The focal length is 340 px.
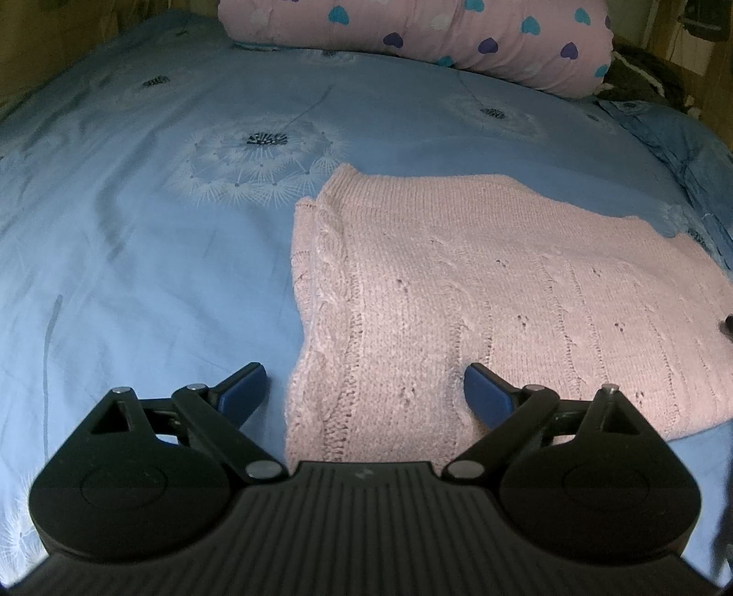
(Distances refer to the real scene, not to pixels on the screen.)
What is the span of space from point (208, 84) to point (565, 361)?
23.02 inches

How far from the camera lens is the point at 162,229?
0.225 metres

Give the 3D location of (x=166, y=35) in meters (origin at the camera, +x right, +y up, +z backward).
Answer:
(-0.673, 0.846, -0.761)

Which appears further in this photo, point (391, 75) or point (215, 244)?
point (391, 75)

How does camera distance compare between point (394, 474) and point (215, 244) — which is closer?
point (394, 474)

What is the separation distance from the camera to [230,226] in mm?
231

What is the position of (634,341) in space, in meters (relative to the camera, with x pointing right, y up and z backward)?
(0.181, -0.036, -0.177)

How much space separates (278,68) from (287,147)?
316mm

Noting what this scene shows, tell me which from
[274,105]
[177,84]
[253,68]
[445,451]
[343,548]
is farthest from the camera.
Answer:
[253,68]

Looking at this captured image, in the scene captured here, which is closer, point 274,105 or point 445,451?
point 445,451

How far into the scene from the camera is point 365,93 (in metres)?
0.436

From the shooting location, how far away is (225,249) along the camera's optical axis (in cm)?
21.7

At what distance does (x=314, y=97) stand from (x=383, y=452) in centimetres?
43.4

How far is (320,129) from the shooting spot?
34.1cm

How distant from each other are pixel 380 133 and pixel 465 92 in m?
0.285

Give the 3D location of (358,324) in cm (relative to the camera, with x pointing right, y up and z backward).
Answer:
(-0.3, -1.6, -14.8)

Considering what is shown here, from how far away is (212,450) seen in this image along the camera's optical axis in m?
0.067

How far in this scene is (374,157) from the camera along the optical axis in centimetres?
30.9

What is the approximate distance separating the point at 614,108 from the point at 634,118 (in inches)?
2.84

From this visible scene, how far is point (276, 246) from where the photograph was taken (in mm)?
222

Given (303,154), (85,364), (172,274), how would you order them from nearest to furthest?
(85,364)
(172,274)
(303,154)

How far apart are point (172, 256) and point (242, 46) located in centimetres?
67.5

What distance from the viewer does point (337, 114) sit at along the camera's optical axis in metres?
0.372
